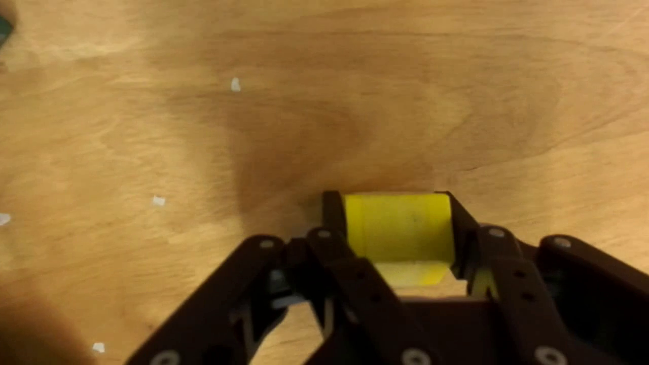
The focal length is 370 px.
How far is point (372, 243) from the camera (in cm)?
14.1
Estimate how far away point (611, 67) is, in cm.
16.6
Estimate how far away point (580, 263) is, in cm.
10.9
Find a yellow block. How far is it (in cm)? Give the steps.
Pixel: (399, 227)
Endpoints: (397, 194), (402, 286)
Span in the image = √((402 − 397)² + (286 − 194)²) = 92 px
Actual span ≈ 3.8 cm
Distance from the camera = focal length × actual span ÷ span in the image = 370 × 3.8 ÷ 92 = 15.3 cm
